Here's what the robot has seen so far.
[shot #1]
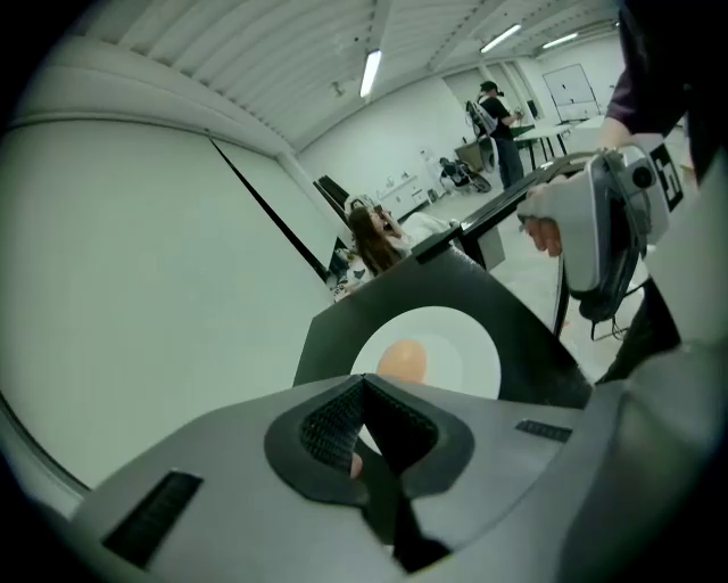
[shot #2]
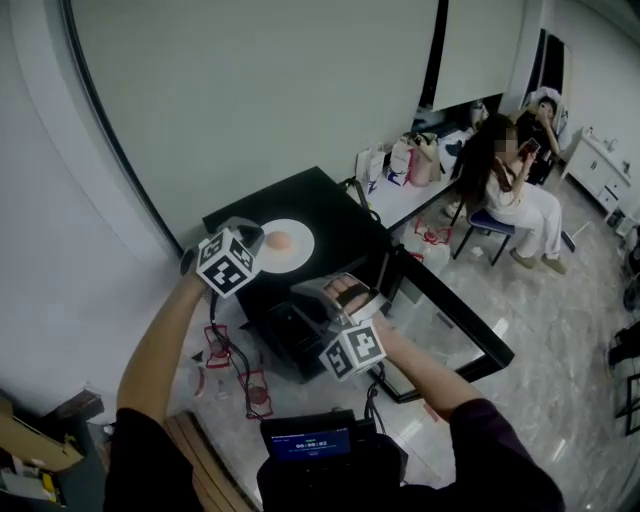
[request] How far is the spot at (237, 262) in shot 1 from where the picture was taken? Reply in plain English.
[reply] The spot at (237, 262) in shot 1 lies at roughly 0.8 m from the camera.
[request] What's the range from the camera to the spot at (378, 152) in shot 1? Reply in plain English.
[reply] The spot at (378, 152) in shot 1 sits 3.4 m from the camera.
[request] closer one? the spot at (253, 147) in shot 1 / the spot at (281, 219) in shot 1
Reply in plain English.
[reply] Checking the spot at (253, 147) in shot 1 against the spot at (281, 219) in shot 1, the one with less depth is the spot at (281, 219) in shot 1.
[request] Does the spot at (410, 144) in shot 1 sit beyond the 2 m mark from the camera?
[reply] yes
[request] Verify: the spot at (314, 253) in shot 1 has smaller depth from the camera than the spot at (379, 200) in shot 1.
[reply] yes
